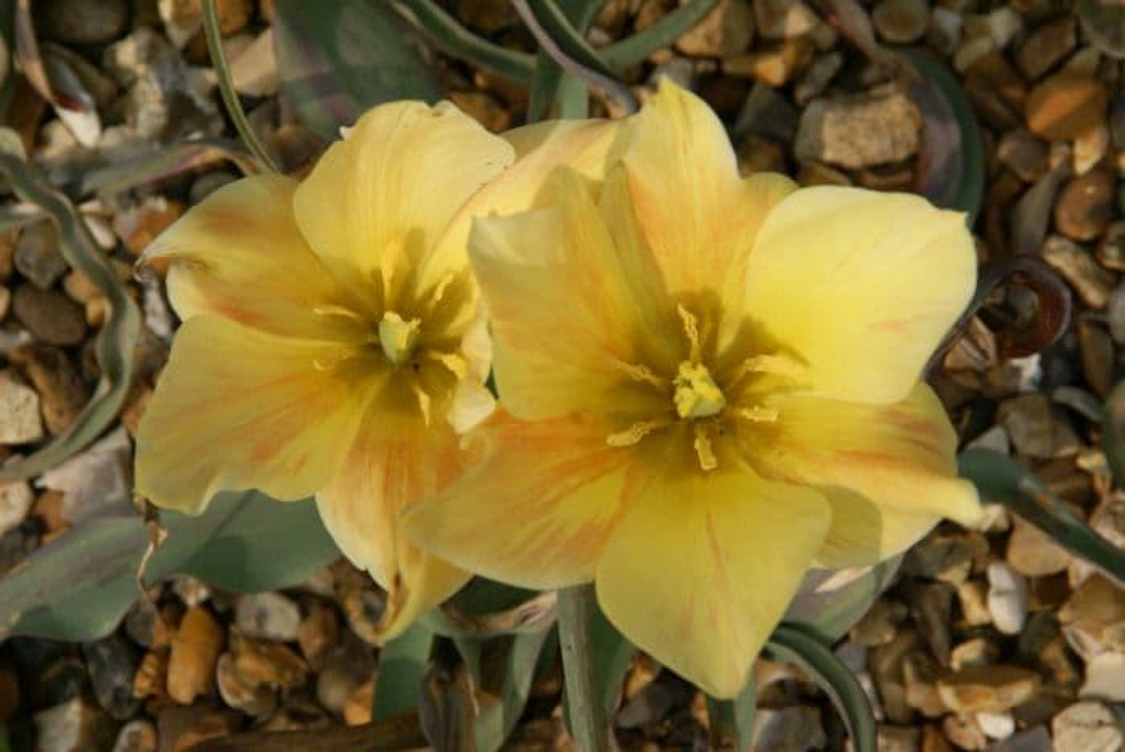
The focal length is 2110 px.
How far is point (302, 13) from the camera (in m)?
0.431
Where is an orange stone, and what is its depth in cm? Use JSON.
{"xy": [1066, 106], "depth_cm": 47.6}
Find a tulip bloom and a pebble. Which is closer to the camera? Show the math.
Tulip bloom: at (704, 392), depth ≈ 34.3 cm
Pebble: at (859, 130), depth ≈ 47.1 cm
Comparison: 34.3 < 47.1
Closer: tulip bloom
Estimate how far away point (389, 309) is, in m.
0.367
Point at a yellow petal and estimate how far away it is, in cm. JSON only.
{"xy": [563, 304], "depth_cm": 33.7}
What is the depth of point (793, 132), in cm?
47.8
